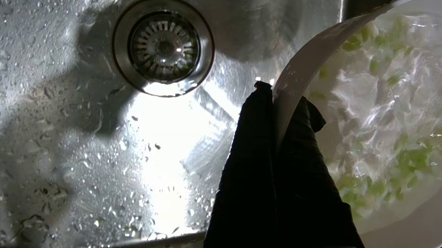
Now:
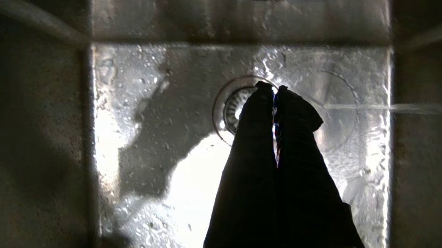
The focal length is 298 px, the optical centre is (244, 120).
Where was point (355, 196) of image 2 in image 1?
hidden
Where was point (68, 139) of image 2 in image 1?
out of view
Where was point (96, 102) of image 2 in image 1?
out of view
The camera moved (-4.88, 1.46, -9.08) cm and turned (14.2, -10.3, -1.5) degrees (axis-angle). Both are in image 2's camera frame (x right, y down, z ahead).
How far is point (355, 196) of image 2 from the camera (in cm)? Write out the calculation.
Match in image 1: hidden, so can't triangulate
Depth by eye ≈ 48.1 cm
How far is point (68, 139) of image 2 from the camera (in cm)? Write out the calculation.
Match in image 1: out of view, so can't triangulate
Depth by eye ≈ 38.2 cm
